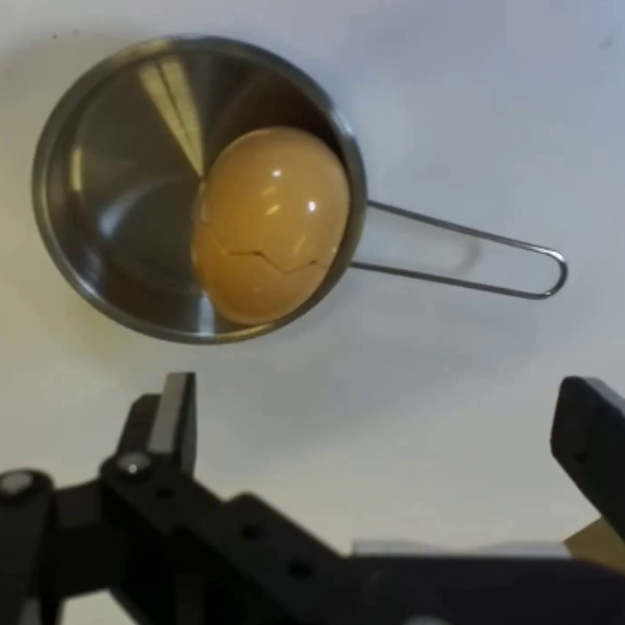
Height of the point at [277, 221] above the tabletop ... 3.8 centimetres.
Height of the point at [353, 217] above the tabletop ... 2.2 centimetres.
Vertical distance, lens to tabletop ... 20.5 centimetres.
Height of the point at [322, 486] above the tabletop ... 0.0 centimetres.
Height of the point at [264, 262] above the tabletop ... 4.1 centimetres.
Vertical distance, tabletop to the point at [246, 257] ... 4.0 centimetres.
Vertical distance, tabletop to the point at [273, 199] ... 3.5 centimetres.
